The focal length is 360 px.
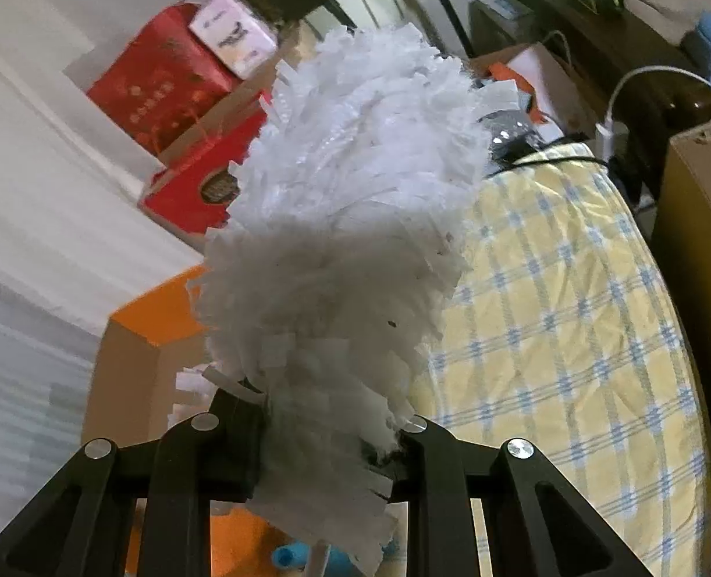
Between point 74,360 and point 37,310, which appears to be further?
point 74,360

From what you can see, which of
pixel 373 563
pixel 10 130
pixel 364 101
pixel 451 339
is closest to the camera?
pixel 373 563

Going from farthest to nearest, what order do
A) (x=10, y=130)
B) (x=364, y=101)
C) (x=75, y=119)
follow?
1. (x=75, y=119)
2. (x=10, y=130)
3. (x=364, y=101)

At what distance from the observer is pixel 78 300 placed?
39.3 cm

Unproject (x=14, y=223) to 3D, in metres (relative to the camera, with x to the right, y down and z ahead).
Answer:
(-0.461, -0.080, 0.316)

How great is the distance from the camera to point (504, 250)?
0.894 ft

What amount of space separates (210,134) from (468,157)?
0.602m

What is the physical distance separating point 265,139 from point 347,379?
0.084 m

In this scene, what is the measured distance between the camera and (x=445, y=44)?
0.839 m

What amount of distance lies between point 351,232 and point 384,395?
42 mm

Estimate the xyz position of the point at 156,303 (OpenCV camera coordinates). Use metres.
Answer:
(-0.224, 0.020, 0.362)

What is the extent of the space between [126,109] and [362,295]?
0.687 metres

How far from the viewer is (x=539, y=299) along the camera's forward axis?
0.242m

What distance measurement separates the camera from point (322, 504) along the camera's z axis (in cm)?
7.9

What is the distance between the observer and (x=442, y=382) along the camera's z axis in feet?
0.835

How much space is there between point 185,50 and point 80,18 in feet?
1.495

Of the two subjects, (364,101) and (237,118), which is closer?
(364,101)

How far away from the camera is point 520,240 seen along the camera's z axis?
268mm

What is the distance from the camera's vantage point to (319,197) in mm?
100

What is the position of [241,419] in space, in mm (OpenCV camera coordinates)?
(-27, 33, 82)

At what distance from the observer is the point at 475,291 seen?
0.272m

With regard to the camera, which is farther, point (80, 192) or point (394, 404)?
point (80, 192)

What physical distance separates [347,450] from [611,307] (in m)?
0.226
